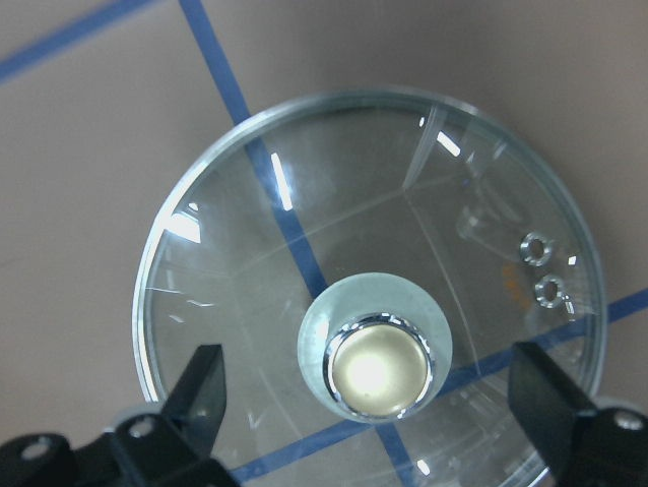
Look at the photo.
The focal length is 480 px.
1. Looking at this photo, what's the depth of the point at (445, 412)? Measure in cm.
24.7 centimeters.
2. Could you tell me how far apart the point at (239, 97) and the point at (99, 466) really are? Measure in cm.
17.8 centimeters.
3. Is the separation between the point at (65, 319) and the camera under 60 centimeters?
Yes.
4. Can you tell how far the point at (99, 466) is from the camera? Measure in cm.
9.6 centimeters.
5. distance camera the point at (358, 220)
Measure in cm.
23.6 centimeters.
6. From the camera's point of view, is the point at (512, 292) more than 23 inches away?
No.
